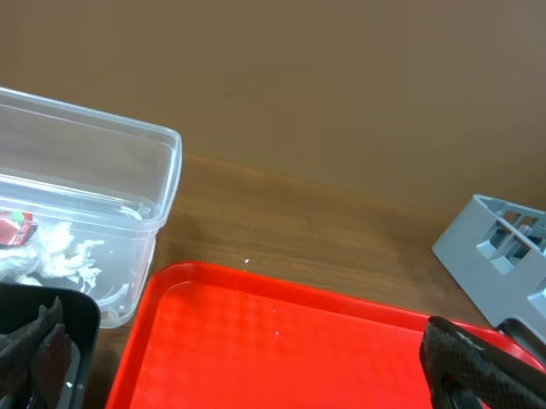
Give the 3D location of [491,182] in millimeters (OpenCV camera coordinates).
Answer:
(407, -41, 716)

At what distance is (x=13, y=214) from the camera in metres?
0.26

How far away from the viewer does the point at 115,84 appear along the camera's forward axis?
531 millimetres

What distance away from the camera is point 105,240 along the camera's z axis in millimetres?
279

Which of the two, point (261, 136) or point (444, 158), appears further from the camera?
point (444, 158)

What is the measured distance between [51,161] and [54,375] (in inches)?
14.14

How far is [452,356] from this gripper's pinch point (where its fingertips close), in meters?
0.05

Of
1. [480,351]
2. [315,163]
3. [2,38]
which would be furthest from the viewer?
[315,163]

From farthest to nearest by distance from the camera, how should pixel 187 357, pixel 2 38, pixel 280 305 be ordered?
pixel 2 38
pixel 280 305
pixel 187 357

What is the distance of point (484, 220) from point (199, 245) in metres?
0.38

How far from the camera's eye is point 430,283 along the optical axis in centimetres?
49.8

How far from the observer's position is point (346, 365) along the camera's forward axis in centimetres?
32.5

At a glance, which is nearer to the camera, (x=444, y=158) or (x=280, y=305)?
(x=280, y=305)

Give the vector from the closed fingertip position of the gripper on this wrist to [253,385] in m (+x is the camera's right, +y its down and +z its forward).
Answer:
(-0.007, 0.103, 0.181)

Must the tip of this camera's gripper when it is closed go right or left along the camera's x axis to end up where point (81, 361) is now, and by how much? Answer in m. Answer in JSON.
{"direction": "left", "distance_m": 0.122}

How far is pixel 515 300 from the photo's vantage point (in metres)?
0.44

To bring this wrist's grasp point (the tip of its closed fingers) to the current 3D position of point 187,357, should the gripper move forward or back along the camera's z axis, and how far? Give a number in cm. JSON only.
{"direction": "forward", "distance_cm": 18.2}

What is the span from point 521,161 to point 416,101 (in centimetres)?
25.3

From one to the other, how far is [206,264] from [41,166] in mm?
213

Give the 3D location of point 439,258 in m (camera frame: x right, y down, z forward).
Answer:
(0.245, 0.080, 0.564)

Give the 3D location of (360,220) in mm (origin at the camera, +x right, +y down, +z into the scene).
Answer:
(134, 26, 587)

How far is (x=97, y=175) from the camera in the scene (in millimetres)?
394

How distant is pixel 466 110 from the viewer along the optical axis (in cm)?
63.3

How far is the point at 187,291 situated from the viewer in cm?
33.4

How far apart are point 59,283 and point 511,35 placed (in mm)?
684

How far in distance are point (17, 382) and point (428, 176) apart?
0.71m

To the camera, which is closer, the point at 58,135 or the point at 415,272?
the point at 58,135
